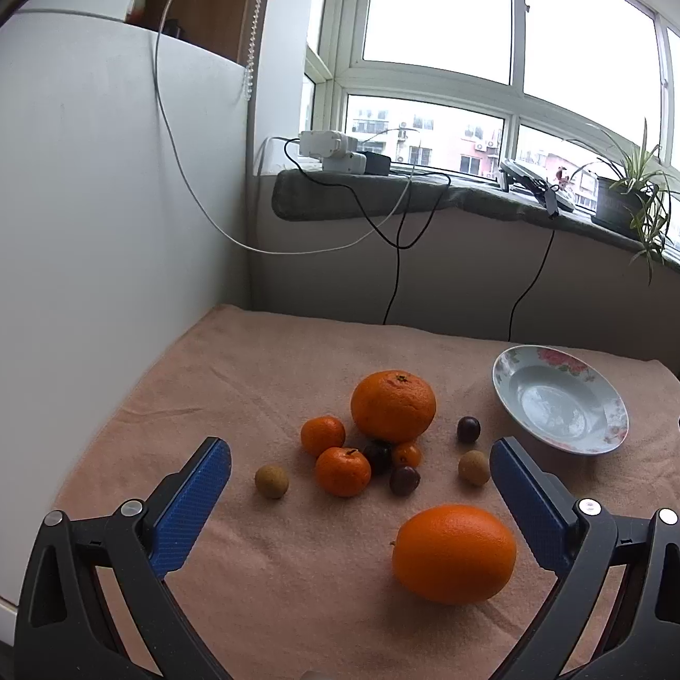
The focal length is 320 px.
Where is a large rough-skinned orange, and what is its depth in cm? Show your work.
Location: (394, 405)
Edge pixels: (352, 395), (433, 416)
Span in pixels = sqrt((433 - 352)^2 + (416 - 395)^2) = 84 px
Actual span ≈ 7.1 cm
Distance from the camera = focal length * actual span / span in pixels = 320 * 7.1 / 84 = 27.0 cm
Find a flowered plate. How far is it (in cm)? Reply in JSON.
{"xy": [556, 397], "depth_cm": 33.2}
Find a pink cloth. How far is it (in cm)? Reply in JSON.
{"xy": [286, 586], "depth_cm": 16.1}
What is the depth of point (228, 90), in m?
0.328
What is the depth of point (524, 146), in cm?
101.2
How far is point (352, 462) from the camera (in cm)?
22.2
